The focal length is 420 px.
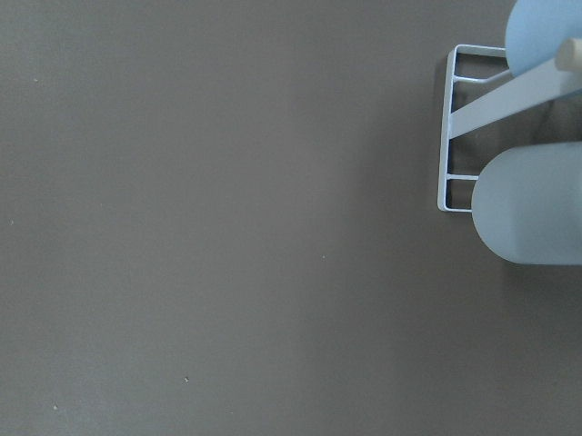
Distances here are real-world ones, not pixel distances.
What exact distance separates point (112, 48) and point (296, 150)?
0.17 metres

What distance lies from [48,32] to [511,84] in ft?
1.14

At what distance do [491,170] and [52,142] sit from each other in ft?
1.08

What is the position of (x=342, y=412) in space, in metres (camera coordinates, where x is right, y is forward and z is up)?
(0.042, 0.350, -0.160)

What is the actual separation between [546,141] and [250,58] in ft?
0.84

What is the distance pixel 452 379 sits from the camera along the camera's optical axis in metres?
0.35

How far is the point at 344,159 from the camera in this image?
34.8 cm

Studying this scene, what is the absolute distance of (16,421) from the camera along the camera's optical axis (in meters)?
0.34

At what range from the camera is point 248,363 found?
1.144 feet

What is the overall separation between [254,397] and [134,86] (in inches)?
10.75

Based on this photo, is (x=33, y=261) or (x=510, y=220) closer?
(x=510, y=220)

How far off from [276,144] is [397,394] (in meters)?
0.23

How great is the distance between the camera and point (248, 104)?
13.62 inches

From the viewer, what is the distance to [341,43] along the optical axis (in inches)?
13.64

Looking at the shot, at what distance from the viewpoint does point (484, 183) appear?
0.26 metres

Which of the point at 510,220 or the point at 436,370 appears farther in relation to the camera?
the point at 436,370

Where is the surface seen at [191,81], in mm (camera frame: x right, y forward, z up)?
(-82, 345, 114)

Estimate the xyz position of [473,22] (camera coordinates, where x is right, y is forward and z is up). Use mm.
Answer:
(150, 348, 164)

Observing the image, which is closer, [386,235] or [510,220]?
[510,220]

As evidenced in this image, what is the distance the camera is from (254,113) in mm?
346

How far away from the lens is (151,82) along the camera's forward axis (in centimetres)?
34.4
